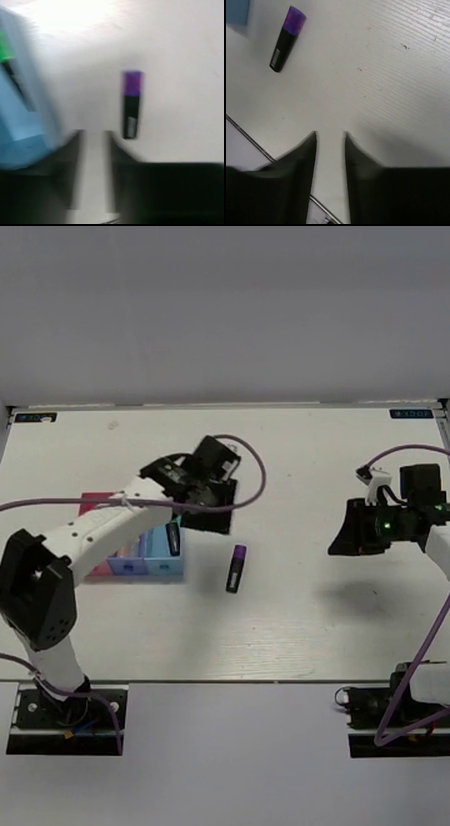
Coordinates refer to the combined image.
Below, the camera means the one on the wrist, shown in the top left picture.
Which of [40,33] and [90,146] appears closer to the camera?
[40,33]

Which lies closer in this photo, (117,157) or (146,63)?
(117,157)

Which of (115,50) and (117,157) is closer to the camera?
(117,157)

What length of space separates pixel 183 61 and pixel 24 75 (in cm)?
21.6

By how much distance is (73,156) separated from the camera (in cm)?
11.5

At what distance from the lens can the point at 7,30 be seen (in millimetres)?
174

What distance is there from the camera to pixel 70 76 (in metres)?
0.248

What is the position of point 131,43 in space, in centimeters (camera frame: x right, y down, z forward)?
(2.5, -9.1, 24.5)

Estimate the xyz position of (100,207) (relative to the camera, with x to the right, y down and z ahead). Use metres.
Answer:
(-0.022, 0.181, 0.343)

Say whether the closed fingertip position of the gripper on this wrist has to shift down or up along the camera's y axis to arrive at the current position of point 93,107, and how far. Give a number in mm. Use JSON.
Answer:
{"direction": "up", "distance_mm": 25}

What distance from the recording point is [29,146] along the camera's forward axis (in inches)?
9.62

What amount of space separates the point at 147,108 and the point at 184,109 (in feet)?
0.199

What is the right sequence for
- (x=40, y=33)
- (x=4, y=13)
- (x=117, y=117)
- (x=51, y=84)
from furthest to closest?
(x=117, y=117), (x=51, y=84), (x=40, y=33), (x=4, y=13)

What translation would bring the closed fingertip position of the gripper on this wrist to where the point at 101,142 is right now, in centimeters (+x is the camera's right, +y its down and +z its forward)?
(-0.2, 3.1, 14.4)

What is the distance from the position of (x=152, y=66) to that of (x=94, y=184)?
0.218 metres

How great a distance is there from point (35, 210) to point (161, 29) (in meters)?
0.251

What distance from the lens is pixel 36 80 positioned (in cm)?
24.0

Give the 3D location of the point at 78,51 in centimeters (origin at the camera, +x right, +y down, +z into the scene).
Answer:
(-4.4, -7.9, 23.8)

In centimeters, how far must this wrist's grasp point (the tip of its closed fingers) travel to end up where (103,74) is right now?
12.7

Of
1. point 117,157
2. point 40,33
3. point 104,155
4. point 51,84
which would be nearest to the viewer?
point 117,157

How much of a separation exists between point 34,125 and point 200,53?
259mm

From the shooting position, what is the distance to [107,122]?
0.281m

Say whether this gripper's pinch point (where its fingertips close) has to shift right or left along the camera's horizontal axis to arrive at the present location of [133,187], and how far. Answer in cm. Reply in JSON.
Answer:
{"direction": "right", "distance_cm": 2.0}

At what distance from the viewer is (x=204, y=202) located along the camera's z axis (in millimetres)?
31

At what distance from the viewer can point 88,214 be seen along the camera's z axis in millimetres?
345

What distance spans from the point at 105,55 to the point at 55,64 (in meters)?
0.068

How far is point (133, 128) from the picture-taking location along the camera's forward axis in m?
0.278
